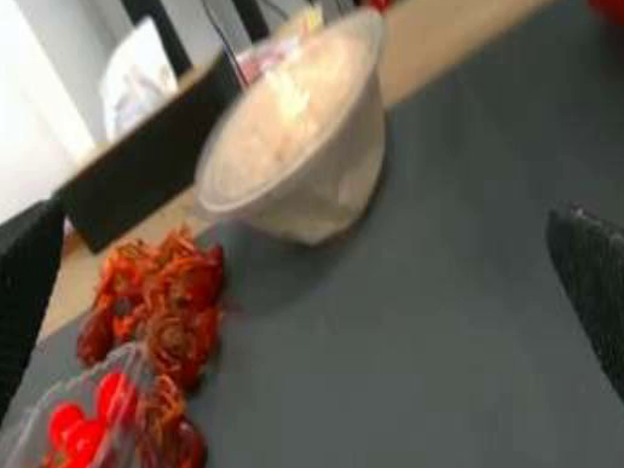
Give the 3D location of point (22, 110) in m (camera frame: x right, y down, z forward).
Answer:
(-0.402, -0.128, 0.768)

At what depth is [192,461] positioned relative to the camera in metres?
0.316

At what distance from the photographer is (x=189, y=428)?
13.28 inches

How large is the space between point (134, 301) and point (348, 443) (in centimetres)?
24.1

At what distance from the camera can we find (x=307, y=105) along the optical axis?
0.552 m

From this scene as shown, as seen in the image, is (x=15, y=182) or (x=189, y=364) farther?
(x=15, y=182)

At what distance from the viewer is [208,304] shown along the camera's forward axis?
0.455m

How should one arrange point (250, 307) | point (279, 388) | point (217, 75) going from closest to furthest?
point (279, 388) → point (250, 307) → point (217, 75)

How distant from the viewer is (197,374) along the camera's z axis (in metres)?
0.392

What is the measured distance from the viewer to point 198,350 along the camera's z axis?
0.404m

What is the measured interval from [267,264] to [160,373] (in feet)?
0.435

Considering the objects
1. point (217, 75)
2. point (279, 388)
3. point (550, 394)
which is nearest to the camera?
point (550, 394)

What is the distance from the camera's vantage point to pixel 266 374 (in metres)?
0.367

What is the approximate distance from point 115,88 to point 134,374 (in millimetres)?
450

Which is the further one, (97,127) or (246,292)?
(97,127)

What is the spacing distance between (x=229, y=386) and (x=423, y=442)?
0.446 feet

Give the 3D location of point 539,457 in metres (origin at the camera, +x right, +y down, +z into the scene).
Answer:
(0.093, 0.069, 0.256)

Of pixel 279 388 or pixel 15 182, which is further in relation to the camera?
pixel 15 182

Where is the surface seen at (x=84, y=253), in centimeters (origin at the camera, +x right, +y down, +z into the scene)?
(-31.7, 2.1, 78.5)

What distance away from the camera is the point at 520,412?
27.9 cm

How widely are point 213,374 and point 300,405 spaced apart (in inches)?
3.10

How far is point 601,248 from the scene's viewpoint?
110mm

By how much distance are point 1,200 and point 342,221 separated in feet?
1.957
